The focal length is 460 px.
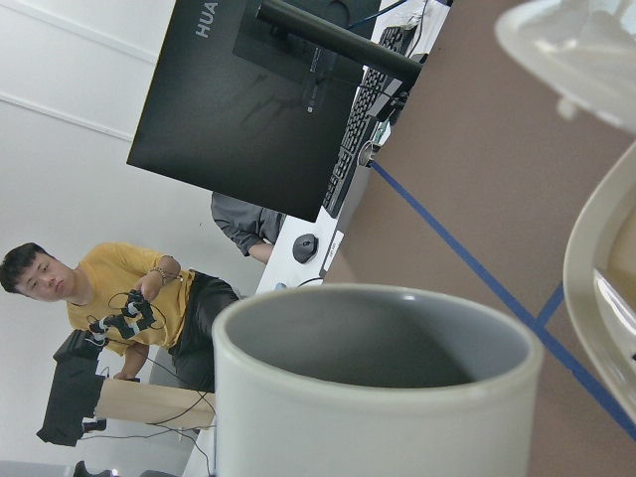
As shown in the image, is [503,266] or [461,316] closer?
[461,316]

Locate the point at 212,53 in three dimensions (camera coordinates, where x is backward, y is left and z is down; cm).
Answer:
(-69.7, 16.2, -27.9)

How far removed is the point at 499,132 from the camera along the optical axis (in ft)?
1.52

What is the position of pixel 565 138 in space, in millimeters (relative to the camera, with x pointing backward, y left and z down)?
(-384, -206, -82)

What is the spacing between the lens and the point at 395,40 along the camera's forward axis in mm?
992

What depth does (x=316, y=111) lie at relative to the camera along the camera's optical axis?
77.1 centimetres

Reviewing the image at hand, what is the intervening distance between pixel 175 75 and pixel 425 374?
2.138 feet

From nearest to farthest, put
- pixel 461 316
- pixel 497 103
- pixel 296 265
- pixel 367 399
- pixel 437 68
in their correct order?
1. pixel 367 399
2. pixel 461 316
3. pixel 497 103
4. pixel 437 68
5. pixel 296 265

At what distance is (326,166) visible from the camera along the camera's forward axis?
79.1cm

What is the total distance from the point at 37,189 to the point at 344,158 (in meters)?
2.08

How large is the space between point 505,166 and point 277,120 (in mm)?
410

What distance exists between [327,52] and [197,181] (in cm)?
30.7

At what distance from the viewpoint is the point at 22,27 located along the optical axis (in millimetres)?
2131

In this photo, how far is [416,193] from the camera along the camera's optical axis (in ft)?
1.89

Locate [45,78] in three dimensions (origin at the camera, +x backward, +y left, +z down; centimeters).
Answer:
(-224.1, 134.1, -77.9)

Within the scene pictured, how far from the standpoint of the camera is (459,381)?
0.15 meters

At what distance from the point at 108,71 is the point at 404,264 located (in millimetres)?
2260

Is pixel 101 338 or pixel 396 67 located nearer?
pixel 396 67

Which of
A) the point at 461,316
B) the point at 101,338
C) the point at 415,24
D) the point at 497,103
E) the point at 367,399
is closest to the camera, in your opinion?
the point at 367,399

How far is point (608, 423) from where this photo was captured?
11.41 inches

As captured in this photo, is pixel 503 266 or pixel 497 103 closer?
pixel 503 266

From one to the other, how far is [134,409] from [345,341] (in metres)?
1.69

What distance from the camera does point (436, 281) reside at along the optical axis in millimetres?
493
